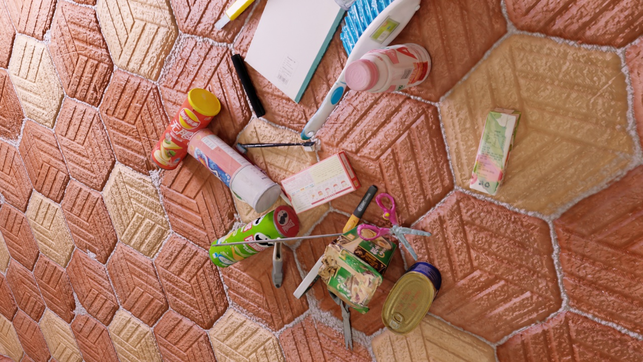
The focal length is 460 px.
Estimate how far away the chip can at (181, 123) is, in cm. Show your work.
Edge pixels: (209, 91), (161, 168)
Physical size across the line of sight ~ 20.1 cm
Size in the image = sqrt((209 - 161)**2 + (168 - 91)**2) = 91 px
Distance = focal length * physical size / size in the image = 460 * 20.1 / 91 = 101.6 cm
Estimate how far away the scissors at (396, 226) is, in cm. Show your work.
Edge pixels: (359, 224), (415, 260)
Physical size across the line of sight ~ 11.8 cm
Size in the image = sqrt((415 - 359)**2 + (260 - 224)**2) = 67 px
Distance = focal length * physical size / size in the image = 460 * 11.8 / 67 = 81.0 cm
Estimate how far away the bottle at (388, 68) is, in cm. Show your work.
Edge pixels: (345, 79), (431, 61)
Physical size across the line of sight ~ 12.8 cm
Size in the image = sqrt((431 - 345)**2 + (79 - 61)**2) = 88 px
Distance = focal length * physical size / size in the image = 460 * 12.8 / 88 = 66.9 cm
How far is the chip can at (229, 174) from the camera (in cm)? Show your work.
Edge pixels: (192, 135), (273, 203)
Physical size across the line of sight ~ 21.9 cm
Size in the image = sqrt((273 - 192)**2 + (203 - 135)**2) = 106 px
Distance = focal length * physical size / size in the image = 460 * 21.9 / 106 = 95.0 cm
